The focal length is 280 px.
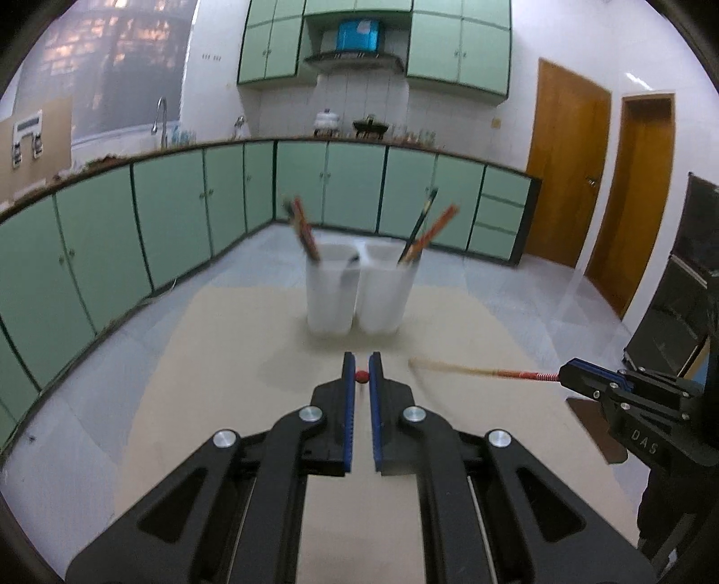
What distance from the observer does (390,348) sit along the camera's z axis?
388mm

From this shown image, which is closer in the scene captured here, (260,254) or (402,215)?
(260,254)

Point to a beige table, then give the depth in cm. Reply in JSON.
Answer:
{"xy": [202, 382], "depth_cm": 29.2}

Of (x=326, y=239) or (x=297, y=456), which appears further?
(x=326, y=239)

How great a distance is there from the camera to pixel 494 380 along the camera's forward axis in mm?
344

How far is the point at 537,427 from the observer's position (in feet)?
0.89

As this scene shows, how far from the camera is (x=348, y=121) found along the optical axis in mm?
2226

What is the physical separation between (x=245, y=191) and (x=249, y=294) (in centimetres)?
165.0

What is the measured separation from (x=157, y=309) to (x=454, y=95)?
2.70m

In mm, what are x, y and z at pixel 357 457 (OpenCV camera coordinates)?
(-4, 163, 243)

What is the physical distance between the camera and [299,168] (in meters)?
2.04

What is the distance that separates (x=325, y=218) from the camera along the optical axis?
2225 mm

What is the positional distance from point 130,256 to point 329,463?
56.98 inches

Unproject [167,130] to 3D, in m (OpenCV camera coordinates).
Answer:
(-1.390, -1.180, 1.351)

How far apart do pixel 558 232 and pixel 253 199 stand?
2.83 metres

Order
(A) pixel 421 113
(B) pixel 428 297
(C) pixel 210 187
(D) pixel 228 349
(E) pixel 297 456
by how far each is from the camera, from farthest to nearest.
(A) pixel 421 113, (C) pixel 210 187, (B) pixel 428 297, (D) pixel 228 349, (E) pixel 297 456

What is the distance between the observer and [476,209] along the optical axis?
1.86 meters

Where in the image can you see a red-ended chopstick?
[362,376]

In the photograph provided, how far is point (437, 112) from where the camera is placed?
2002mm
